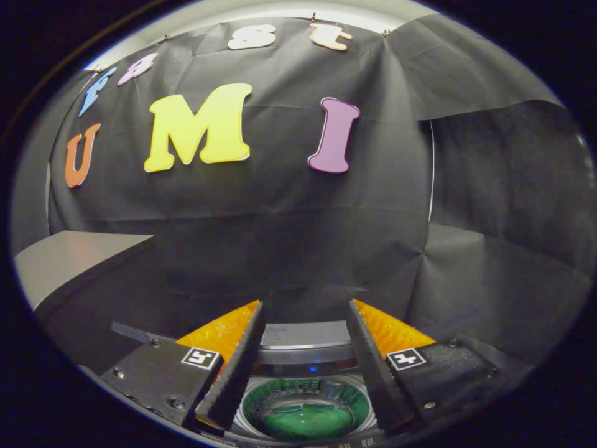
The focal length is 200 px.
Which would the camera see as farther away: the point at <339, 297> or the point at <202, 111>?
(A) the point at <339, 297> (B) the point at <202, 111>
(A) the point at <339, 297>
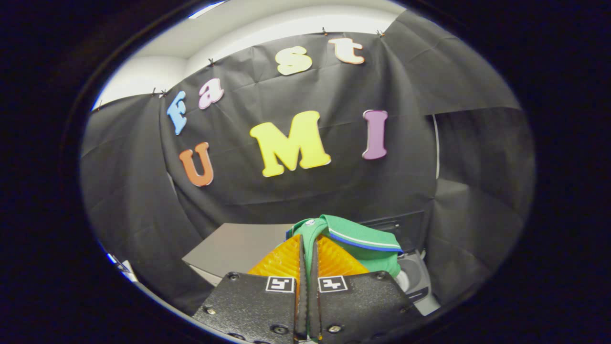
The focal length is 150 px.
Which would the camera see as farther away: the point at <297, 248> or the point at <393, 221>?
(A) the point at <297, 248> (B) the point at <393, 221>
(B) the point at <393, 221>
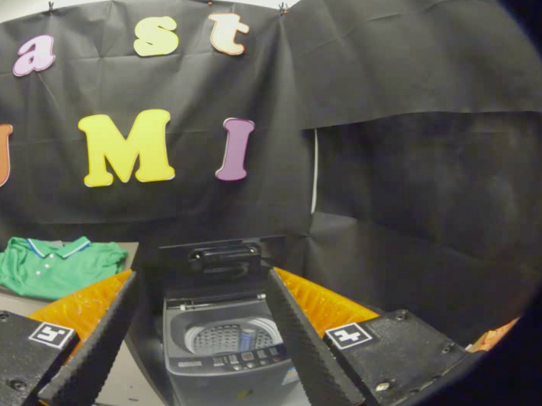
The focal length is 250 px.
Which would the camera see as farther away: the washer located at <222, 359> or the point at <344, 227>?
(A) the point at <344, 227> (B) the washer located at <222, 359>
(A) the point at <344, 227>
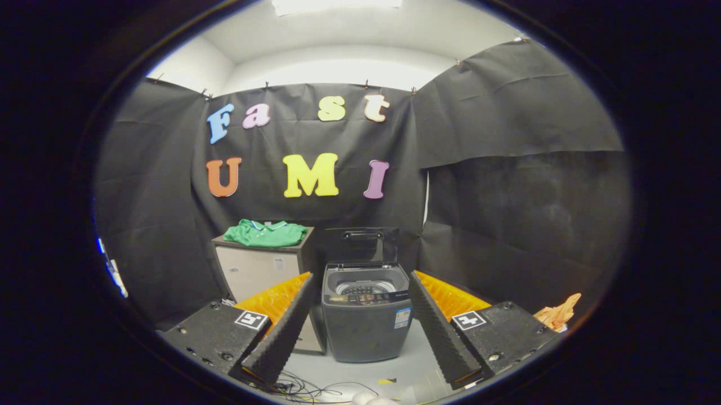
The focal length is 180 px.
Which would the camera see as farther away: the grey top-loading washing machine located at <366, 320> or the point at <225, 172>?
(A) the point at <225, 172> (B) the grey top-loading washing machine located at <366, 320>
(A) the point at <225, 172>
